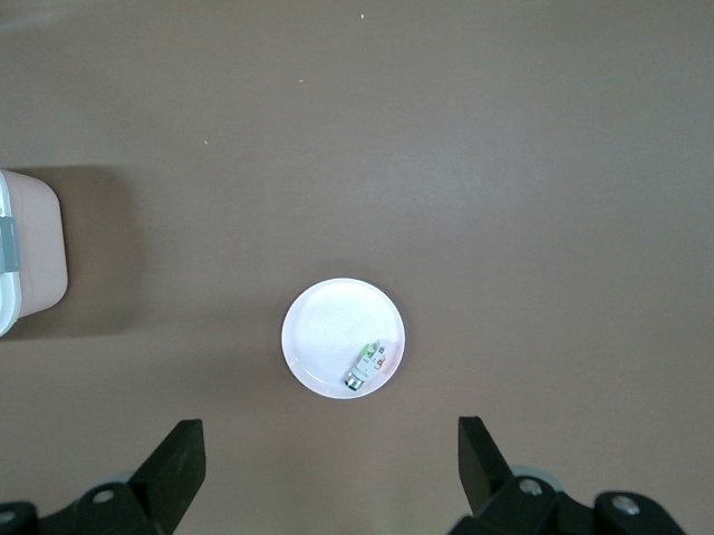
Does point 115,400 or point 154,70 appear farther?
point 115,400

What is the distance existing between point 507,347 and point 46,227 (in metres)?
0.695

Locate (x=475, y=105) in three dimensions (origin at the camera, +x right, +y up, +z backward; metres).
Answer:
(0.173, 0.244, -0.638)

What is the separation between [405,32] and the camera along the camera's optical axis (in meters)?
0.628

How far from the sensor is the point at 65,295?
0.658 m

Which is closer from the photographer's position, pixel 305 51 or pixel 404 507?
pixel 305 51

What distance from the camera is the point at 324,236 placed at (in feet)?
2.144

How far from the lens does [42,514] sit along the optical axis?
2.251ft

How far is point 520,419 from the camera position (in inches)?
26.78

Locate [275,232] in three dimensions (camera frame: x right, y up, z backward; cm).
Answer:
(-12.7, 5.6, -65.3)

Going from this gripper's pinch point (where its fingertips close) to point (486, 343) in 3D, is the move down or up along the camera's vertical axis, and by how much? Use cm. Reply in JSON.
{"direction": "down", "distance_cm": 5.6}

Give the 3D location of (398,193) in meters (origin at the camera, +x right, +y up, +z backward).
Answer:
(0.059, 0.114, -0.649)

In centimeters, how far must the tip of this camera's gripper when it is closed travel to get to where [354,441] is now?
56.0

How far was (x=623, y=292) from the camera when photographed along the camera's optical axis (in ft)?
2.178

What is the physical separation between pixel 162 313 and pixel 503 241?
1.754ft

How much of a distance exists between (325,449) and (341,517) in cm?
11.9

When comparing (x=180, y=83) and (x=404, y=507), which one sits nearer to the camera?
(x=180, y=83)

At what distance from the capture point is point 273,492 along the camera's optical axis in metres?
0.688

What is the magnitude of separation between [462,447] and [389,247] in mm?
519

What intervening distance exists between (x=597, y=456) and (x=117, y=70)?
949 millimetres

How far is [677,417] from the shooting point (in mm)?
682

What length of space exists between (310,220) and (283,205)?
0.046 meters

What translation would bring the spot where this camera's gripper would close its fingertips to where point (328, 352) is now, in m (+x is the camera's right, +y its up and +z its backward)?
(-0.036, -0.068, -0.499)

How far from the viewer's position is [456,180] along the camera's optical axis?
0.648 metres

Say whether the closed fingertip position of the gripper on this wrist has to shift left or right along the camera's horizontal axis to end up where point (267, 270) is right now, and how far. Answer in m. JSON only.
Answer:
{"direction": "left", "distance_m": 0.129}
